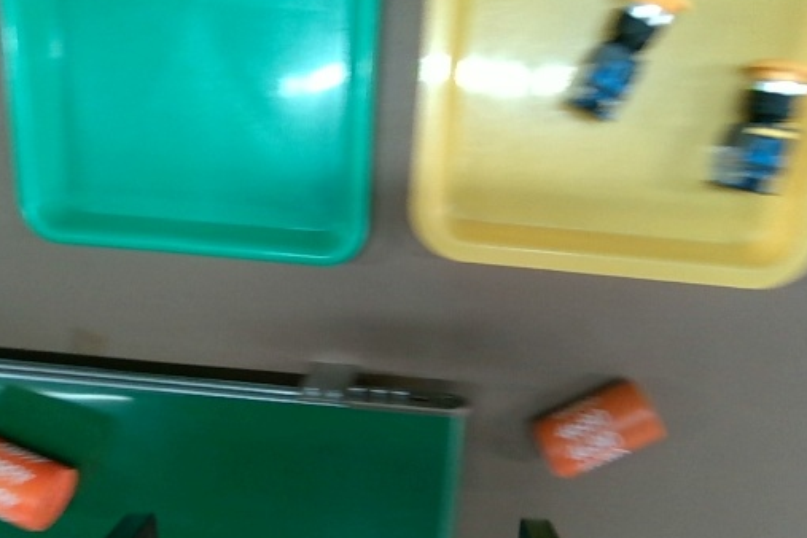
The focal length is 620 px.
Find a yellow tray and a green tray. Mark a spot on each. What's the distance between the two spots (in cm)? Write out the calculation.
Yellow tray: at (524, 183), depth ≈ 42.5 cm
Green tray: at (191, 61), depth ≈ 42.4 cm
Difference across the image ≈ 24.5 cm
Depth difference = 42.5 − 42.4 = 0.1 cm
Total distance = √(difference across the image² + depth difference²) = √(24.5² + 0.1²) = 24.5 cm
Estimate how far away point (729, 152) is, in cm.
39.2
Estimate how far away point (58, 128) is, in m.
0.446
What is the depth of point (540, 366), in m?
0.462
